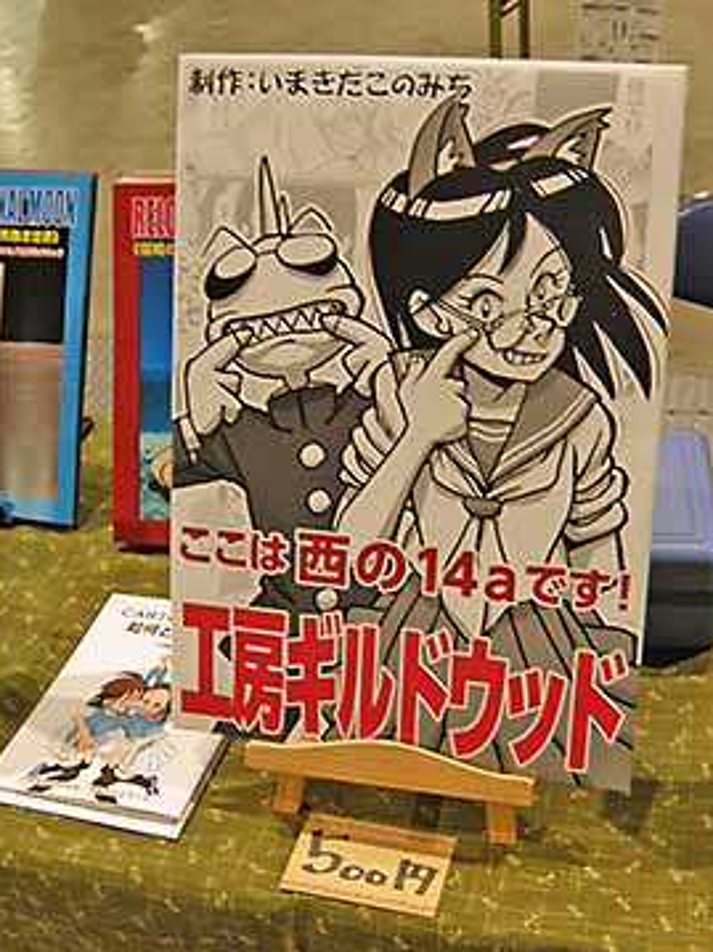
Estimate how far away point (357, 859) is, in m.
0.711
